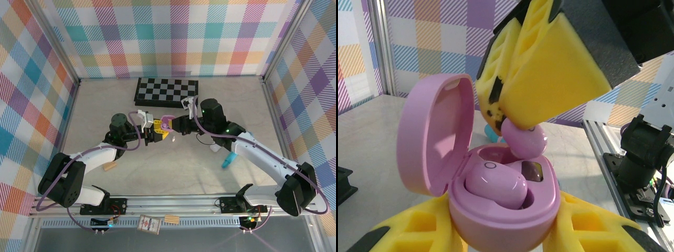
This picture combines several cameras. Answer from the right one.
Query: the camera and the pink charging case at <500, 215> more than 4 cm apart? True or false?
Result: True.
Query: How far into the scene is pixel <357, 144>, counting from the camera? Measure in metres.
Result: 0.463 m.
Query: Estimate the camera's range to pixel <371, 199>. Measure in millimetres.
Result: 341 mm.
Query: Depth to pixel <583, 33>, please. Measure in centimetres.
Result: 6.8 cm.
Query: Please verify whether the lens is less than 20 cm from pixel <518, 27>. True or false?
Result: True.
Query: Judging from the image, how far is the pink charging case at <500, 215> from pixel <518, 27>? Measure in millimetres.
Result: 91 mm.
